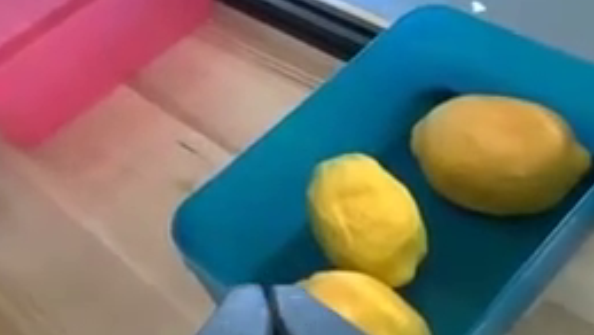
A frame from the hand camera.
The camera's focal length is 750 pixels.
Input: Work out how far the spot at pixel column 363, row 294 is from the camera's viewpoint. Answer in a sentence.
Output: The camera is separated from the spot at pixel column 363, row 294 by 29.7 cm.
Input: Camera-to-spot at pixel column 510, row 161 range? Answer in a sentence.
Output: The range from the camera to the spot at pixel column 510, row 161 is 33.9 cm.
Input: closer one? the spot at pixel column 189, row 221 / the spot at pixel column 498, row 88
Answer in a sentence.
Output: Of the spot at pixel column 189, row 221 and the spot at pixel column 498, row 88, the camera is closer to the spot at pixel column 189, row 221.
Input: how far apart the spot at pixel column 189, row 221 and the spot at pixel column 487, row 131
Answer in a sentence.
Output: Going straight from the spot at pixel column 189, row 221 to the spot at pixel column 487, row 131 covers 14.0 cm.
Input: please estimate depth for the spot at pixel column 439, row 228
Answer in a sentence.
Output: The spot at pixel column 439, row 228 is at a depth of 37.2 cm.
